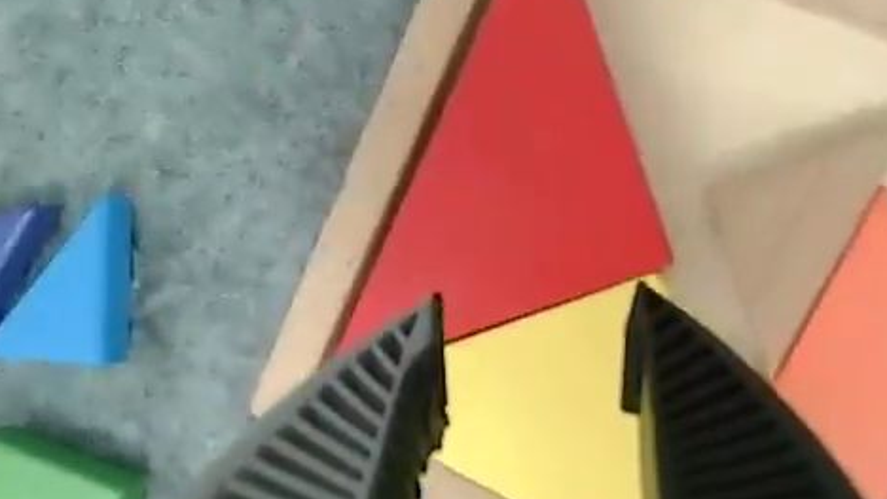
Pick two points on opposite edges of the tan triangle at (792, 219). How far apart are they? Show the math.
Physical span ≈ 2.5 cm
Endpoints: (717, 177), (844, 248)
Span in pixels = √((844 - 717)² + (248 - 177)²) = 145 px
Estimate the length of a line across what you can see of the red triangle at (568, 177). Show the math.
Physical span ≈ 4.4 cm
Endpoints: (440, 120), (659, 217)
Span in pixels = √((659 - 440)² + (217 - 120)²) = 240 px
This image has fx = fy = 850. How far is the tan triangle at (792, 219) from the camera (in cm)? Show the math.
Depth = focal length × physical span / span in pixels = 850 × 2.5 / 145 = 14.7 cm
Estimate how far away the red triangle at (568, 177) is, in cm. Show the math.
Depth = focal length × physical span / span in pixels = 850 × 4.4 / 240 = 15.6 cm
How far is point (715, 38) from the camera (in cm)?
15.4
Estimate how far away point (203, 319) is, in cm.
18.0
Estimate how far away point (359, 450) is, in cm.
9.5
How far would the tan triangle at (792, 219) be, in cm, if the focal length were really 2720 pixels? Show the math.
Depth = focal length × physical span / span in pixels = 2720 × 2.5 / 145 = 46.9 cm
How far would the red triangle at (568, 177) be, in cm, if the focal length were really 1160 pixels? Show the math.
Depth = focal length × physical span / span in pixels = 1160 × 4.4 / 240 = 21.3 cm
